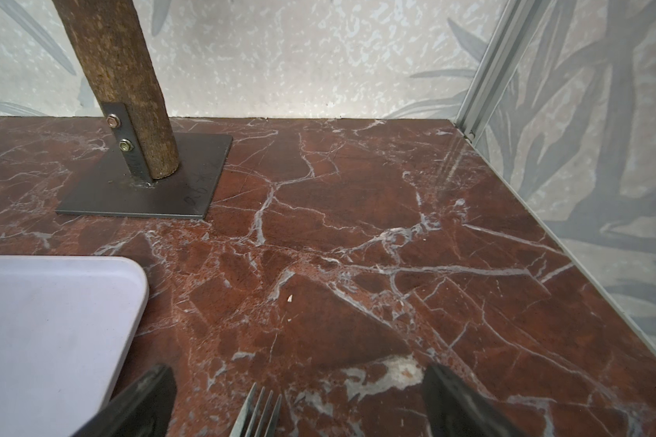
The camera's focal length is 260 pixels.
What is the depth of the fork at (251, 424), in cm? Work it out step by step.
Real size ≈ 2.2 cm
Edge pixels: (236, 418), (274, 434)
Size in pixels = √((274 − 236)² + (434 − 418)²) = 41 px
Distance from the camera = focal length × real size ÷ size in pixels = 260 × 2.2 ÷ 41 = 14.0 cm
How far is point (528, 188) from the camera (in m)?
0.352
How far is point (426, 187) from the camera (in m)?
0.297
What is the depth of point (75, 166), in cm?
30.4
